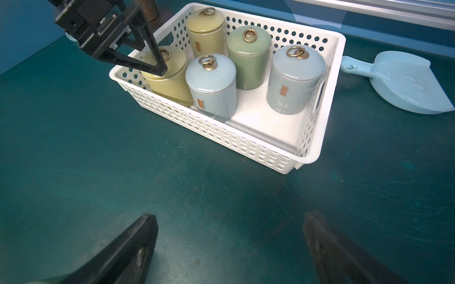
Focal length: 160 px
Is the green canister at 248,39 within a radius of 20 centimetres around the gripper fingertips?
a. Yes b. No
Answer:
b.
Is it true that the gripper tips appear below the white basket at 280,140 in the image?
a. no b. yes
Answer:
b.
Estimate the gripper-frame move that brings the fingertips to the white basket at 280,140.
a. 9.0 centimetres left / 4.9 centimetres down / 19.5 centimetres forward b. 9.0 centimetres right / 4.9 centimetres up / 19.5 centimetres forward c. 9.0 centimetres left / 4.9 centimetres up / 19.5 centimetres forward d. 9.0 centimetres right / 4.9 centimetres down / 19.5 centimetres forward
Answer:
d.
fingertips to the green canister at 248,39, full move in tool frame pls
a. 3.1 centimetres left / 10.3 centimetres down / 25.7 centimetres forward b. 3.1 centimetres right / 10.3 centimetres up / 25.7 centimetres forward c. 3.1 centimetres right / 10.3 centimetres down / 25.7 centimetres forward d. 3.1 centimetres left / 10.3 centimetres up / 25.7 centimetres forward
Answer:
b.
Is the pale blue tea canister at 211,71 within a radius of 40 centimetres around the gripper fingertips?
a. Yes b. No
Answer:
a.
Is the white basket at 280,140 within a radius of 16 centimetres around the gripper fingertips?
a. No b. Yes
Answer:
a.
